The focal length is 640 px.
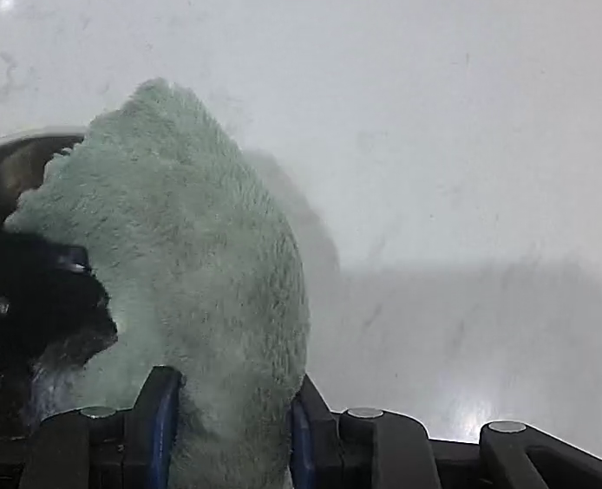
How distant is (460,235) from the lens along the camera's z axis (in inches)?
8.74

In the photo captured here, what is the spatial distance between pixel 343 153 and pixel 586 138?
95mm

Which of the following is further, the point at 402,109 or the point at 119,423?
the point at 402,109

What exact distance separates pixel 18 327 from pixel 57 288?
0.053 ft

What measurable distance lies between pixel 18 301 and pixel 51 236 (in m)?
0.024

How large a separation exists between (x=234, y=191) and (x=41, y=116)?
0.515 ft

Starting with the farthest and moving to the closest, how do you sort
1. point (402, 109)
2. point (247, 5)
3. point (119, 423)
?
point (247, 5) > point (402, 109) > point (119, 423)

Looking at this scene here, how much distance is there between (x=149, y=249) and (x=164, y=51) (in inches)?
6.02

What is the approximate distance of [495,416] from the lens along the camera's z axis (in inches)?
7.78

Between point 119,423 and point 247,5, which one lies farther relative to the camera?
point 247,5

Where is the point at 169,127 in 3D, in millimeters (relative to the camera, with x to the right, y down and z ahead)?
(-30, -27, 145)

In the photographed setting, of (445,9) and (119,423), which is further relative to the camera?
(445,9)

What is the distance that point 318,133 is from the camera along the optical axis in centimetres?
24.2

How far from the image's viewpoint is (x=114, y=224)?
143 millimetres

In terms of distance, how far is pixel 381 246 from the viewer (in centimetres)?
22.3

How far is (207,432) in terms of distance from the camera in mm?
122

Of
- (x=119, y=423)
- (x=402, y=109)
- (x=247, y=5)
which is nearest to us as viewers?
(x=119, y=423)

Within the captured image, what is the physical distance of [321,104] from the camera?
247 mm

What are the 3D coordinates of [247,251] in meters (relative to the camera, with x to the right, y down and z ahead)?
(-0.011, 0.001, 0.137)

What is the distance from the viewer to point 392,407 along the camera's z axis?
0.663ft

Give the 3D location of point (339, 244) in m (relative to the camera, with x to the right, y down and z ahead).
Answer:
(0.013, 0.000, 0.225)

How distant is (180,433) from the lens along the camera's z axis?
0.397ft

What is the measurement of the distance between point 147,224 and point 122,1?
18.3 centimetres
